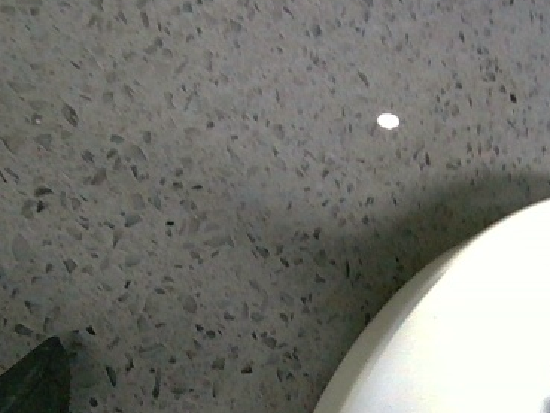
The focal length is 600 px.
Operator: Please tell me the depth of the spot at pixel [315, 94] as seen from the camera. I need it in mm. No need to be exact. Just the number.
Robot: 130
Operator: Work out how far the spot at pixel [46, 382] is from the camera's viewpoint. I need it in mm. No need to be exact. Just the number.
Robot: 86
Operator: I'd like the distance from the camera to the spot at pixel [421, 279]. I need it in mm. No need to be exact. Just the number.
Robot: 120
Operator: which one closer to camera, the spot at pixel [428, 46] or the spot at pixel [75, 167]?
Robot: spot at pixel [75, 167]
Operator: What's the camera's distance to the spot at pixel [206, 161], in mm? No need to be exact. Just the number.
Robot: 116
